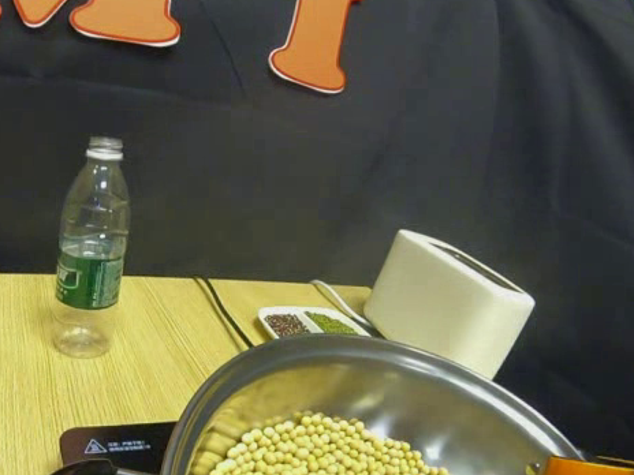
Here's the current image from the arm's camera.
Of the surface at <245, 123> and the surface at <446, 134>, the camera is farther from the surface at <446, 134>.
